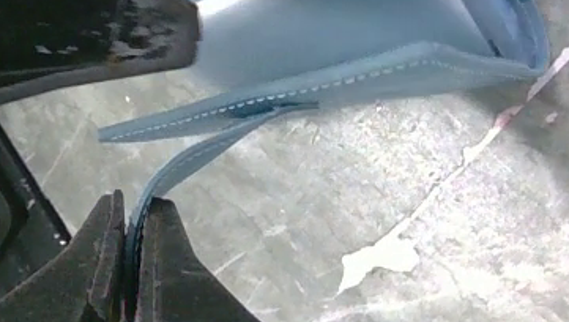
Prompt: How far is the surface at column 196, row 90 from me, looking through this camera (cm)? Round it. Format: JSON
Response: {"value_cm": 28}

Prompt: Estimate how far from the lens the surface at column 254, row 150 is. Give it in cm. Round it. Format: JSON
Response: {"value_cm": 27}

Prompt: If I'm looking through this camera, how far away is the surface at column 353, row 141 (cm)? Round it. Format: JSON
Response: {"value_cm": 24}

